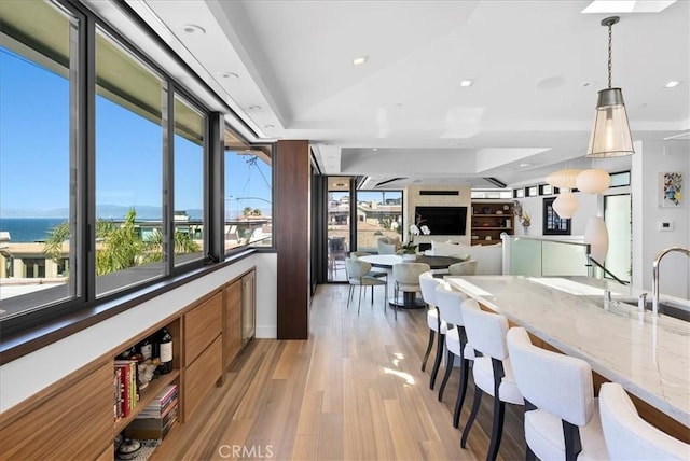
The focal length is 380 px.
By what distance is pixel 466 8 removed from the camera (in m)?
2.69

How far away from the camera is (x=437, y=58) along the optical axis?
338 cm

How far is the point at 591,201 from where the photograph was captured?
8.83 meters

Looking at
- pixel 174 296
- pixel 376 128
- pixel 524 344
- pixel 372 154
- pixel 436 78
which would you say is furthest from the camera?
pixel 372 154

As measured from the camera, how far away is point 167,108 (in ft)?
9.00

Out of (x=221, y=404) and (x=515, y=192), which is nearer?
(x=221, y=404)

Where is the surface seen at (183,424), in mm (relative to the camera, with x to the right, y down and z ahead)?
(-1112, 1342, 2604)

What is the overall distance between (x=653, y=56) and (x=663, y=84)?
0.49 m

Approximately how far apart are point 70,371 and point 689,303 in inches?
132

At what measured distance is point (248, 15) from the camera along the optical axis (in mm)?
2279

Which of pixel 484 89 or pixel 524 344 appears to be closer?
pixel 524 344

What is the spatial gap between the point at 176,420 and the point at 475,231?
1234cm

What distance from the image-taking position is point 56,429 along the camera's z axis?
1383 mm

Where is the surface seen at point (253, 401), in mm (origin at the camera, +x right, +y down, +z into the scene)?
(-721, 1353, 2988)

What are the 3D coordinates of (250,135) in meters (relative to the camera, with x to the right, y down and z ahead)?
(-1.13, -1.14, 4.51)

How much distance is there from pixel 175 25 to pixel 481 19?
2.28m

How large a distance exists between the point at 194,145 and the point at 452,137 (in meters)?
2.91

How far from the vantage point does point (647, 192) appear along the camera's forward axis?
4.92 meters

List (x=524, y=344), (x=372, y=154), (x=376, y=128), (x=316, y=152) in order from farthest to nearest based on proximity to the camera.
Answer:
(x=372, y=154) > (x=316, y=152) > (x=376, y=128) > (x=524, y=344)

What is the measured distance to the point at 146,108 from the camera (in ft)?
8.34

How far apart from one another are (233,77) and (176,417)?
7.82ft

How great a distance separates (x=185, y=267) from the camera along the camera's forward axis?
118 inches

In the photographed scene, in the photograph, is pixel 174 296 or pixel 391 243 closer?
pixel 174 296
